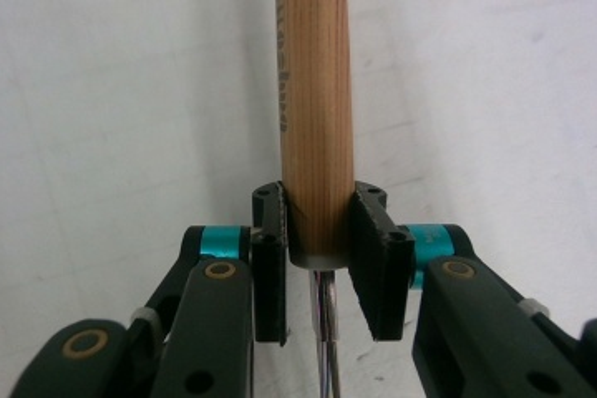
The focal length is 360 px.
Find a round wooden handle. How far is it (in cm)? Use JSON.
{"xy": [310, 20], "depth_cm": 8.3}
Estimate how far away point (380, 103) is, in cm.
11.7
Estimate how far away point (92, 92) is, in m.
0.11
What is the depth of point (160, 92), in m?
0.11
